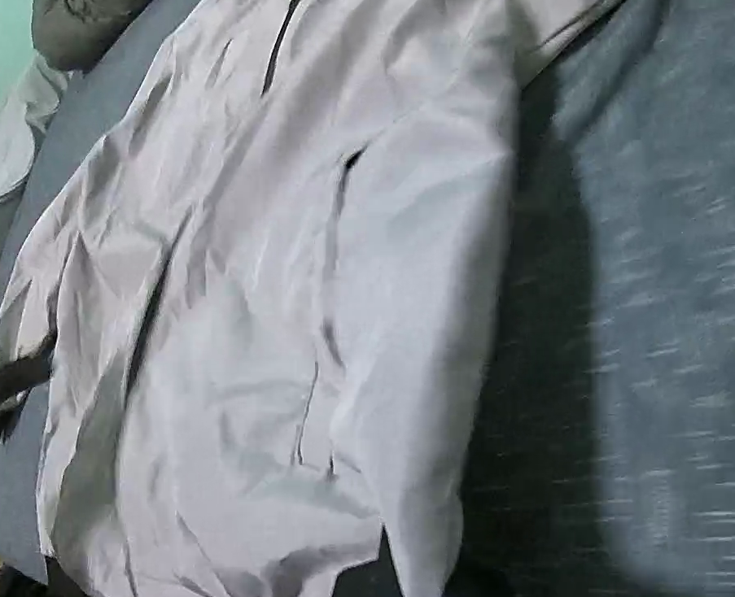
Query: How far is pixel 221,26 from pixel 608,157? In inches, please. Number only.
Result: 15.0
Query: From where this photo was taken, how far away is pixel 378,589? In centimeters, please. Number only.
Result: 8.3
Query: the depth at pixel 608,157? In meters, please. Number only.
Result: 0.132
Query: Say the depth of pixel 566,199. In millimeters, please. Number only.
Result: 136
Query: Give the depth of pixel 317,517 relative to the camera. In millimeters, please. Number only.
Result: 127
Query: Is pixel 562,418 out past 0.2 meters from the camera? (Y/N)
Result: N
